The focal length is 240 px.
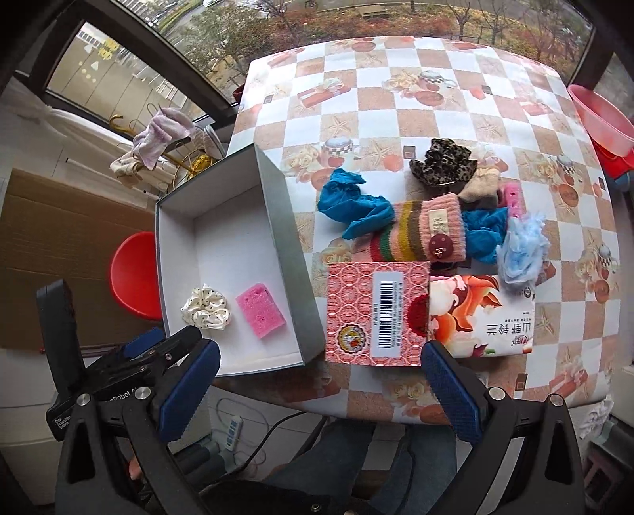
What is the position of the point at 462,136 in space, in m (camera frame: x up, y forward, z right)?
(0.214, 0.298, 0.228)

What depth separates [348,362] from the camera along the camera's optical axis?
172 mm

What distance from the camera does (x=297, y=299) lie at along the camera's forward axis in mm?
275

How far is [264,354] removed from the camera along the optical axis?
1.154 feet

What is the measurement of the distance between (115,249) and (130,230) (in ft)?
0.319

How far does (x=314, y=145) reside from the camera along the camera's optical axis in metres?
0.369

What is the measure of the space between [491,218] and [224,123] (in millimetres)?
1182

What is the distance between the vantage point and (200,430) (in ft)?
3.102

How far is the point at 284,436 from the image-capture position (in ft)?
2.925

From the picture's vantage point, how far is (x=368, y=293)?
0.572 feet

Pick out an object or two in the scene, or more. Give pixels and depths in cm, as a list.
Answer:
- table (396, 115): 33.2 cm

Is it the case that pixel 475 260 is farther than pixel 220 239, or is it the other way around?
pixel 220 239

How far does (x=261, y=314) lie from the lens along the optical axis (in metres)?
0.337

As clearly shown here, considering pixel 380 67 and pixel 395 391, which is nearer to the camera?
pixel 395 391

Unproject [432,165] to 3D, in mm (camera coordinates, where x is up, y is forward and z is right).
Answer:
(142, 284, 152)

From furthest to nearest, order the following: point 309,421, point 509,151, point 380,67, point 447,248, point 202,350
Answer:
point 309,421 → point 380,67 → point 509,151 → point 447,248 → point 202,350

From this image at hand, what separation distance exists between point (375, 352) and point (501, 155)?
14.32 inches

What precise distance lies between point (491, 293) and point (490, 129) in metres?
0.286
